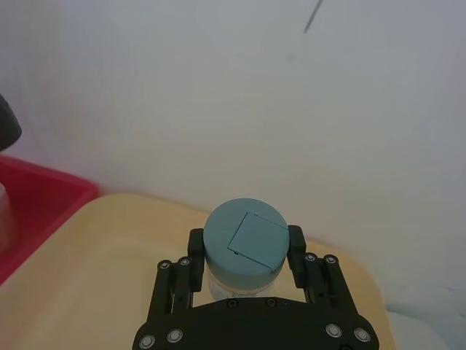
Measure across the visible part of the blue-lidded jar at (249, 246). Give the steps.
Real size ≈ 4.6 cm
Edges: (204, 246), (288, 246)
Apparent size = 288 - 204 = 84 px
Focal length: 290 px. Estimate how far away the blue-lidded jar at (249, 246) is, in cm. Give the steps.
Depth = focal length × real size / apparent size = 290 × 4.6 / 84 = 15.9 cm
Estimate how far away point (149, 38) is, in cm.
27.9
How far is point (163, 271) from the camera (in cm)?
14.3
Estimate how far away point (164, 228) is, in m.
0.379
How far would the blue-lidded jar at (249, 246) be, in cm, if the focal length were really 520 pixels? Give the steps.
Depth = focal length × real size / apparent size = 520 × 4.6 / 84 = 28.5 cm
